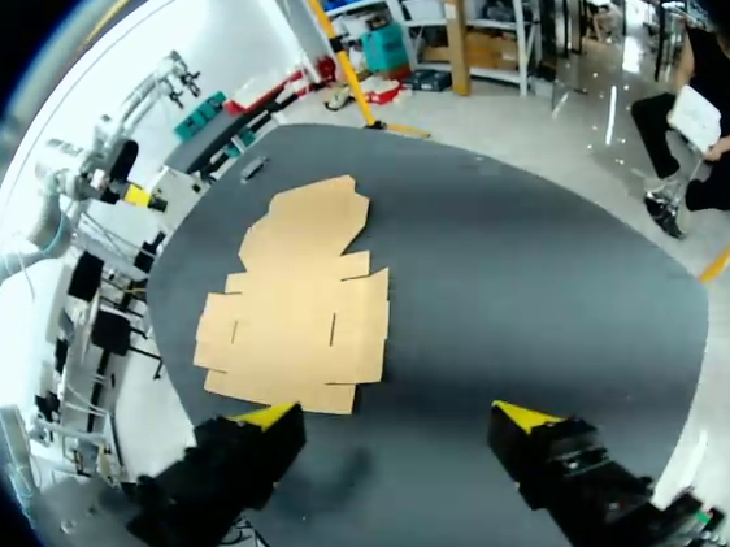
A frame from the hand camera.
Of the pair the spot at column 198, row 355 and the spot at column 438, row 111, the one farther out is the spot at column 438, row 111.
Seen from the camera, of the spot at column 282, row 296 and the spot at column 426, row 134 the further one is the spot at column 426, row 134.
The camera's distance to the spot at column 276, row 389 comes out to 337 millimeters.
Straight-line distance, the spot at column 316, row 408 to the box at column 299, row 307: 147 millimeters.
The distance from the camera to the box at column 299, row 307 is 386 millimeters.
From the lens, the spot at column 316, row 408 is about 303 millimeters away.
